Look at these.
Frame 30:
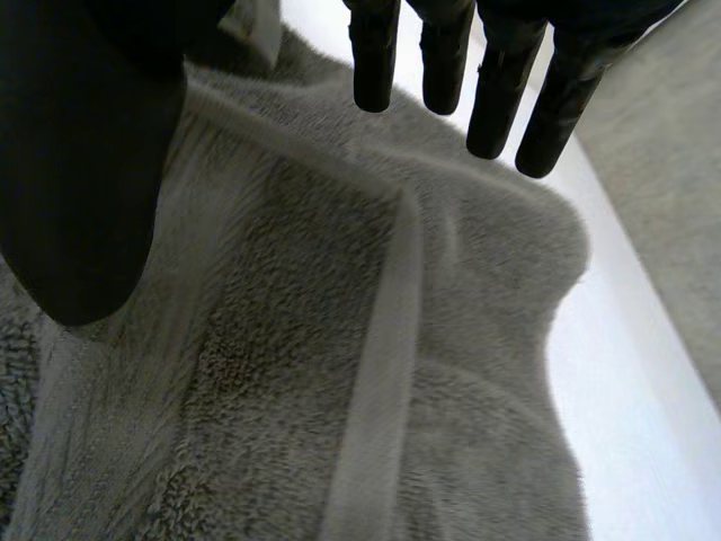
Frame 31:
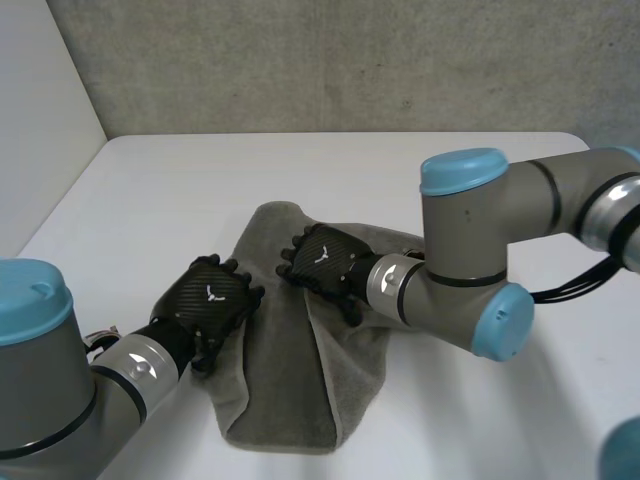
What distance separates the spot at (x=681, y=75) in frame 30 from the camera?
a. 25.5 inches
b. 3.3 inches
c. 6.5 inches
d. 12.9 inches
a
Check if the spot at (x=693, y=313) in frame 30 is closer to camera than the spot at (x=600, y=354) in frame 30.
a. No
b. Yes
a
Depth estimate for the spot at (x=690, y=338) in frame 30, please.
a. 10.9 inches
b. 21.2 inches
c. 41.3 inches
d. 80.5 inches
b
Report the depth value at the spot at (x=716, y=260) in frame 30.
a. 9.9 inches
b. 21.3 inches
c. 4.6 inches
b
